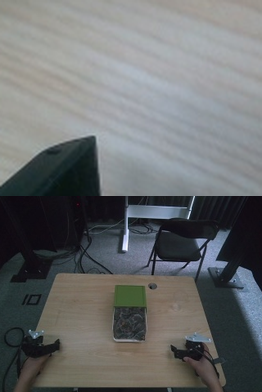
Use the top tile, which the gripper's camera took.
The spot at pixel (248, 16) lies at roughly 6.0 inches from the camera.
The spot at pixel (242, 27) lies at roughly 5.9 inches from the camera.
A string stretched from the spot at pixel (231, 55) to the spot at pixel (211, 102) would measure 0.8 inches.
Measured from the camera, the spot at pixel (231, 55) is 5.6 inches away.
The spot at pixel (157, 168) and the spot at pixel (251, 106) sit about 1.4 inches from each other.
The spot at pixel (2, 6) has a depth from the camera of 7.2 inches.
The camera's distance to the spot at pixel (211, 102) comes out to 5.3 inches.
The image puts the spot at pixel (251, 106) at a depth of 5.1 inches.
